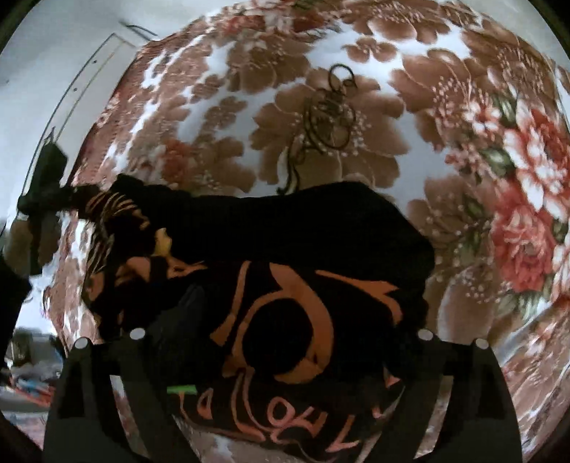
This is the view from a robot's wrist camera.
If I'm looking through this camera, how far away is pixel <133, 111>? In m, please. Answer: 0.488 m
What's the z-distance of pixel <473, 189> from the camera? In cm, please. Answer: 19.3 cm
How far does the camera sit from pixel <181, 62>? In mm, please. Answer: 435 mm
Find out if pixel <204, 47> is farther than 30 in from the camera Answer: No
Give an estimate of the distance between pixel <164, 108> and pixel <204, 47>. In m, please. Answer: 0.198 m
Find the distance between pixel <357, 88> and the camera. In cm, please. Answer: 27.0 cm
